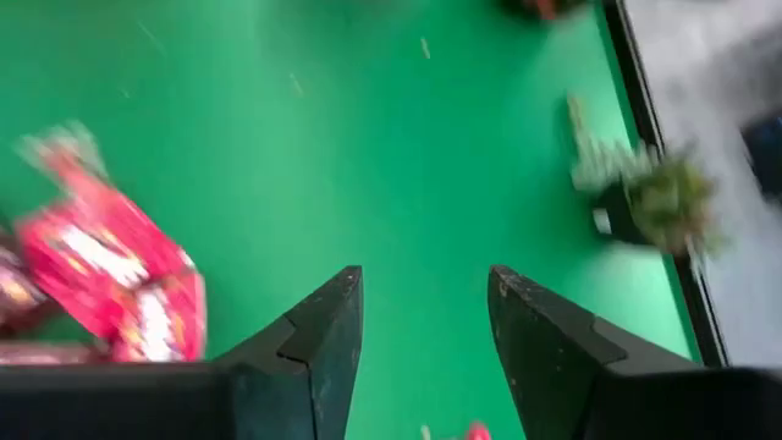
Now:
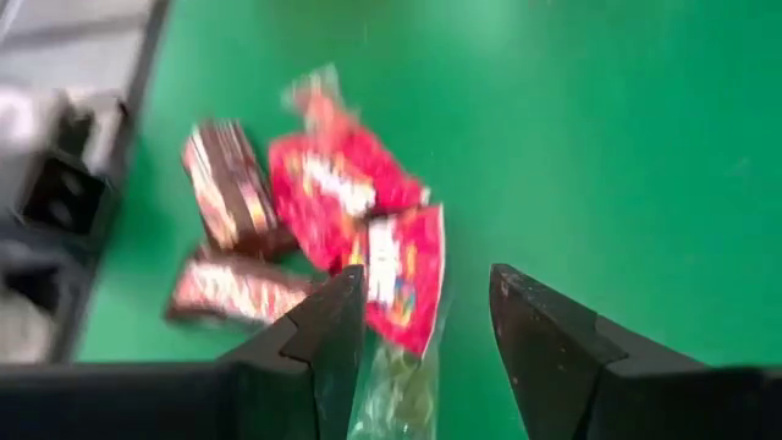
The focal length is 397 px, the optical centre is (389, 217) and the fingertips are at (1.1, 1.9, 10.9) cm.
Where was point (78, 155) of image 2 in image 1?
out of view
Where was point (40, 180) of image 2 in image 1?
out of view
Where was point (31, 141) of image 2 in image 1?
out of view
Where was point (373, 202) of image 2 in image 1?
[142, 272]
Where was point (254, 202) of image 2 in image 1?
[12, 283]
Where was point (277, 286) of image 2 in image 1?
[50, 358]
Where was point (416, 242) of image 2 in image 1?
[181, 309]
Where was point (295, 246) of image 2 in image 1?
[64, 320]
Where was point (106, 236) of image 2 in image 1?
out of view
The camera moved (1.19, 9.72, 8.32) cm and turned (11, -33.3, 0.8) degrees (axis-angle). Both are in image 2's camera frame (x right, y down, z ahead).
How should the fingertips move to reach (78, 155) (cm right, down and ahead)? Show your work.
Match in image 1: out of view, so can't triangulate
Depth by eye ~ 21.7 cm
Right of the camera ~ -17.2 cm
Down from the camera ~ -3.4 cm
Offset = (right, down, depth) - fingertips = (-17.2, -3.4, 21.7) - (1.1, 1.9, 10.9) = (-18.3, -5.3, 10.8) cm
Between the fingers? no
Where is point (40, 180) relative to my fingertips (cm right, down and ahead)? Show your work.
Match in image 1: out of view, so can't triangulate
Depth by eye ~ 19.3 cm
Right of the camera = (x - centre x) * depth / focal length = (40 - 389) * 19.3 / 397 = -17.0 cm
Down from the camera = (y - centre y) * depth / focal length = (180 - 217) * 19.3 / 397 = -1.8 cm
Offset = (right, down, depth) - fingertips = (-17.0, -1.8, 19.3) - (1.1, 1.9, 10.9) = (-18.1, -3.7, 8.4) cm
Between the fingers? no
